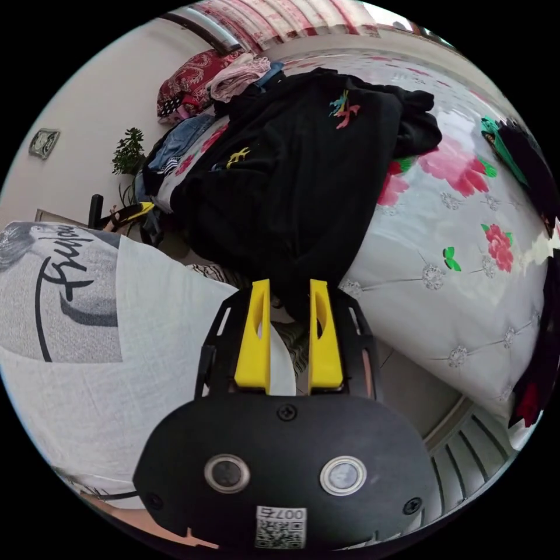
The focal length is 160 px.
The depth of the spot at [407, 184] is 7.2 in.
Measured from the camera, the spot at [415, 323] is 6.4 in away.
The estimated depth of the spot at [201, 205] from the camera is 14.3 in.
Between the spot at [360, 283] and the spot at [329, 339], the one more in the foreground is the spot at [329, 339].
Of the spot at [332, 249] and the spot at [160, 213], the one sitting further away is the spot at [160, 213].
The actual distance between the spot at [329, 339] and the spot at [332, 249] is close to 6.6 in.
